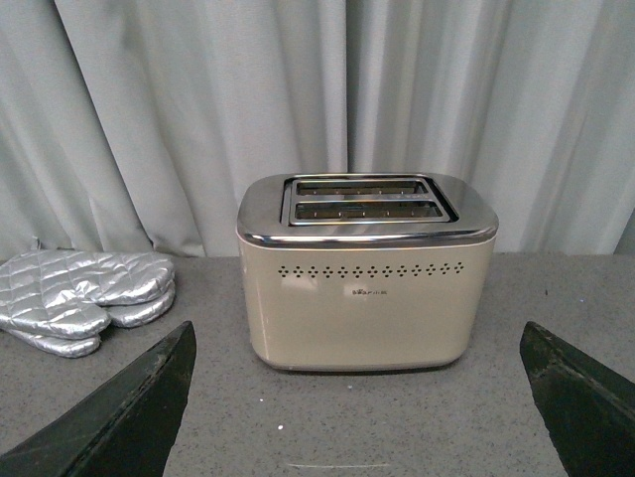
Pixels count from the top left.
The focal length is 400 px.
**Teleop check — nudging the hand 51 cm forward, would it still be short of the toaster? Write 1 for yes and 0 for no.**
0

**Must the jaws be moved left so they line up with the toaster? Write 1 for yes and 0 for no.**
0

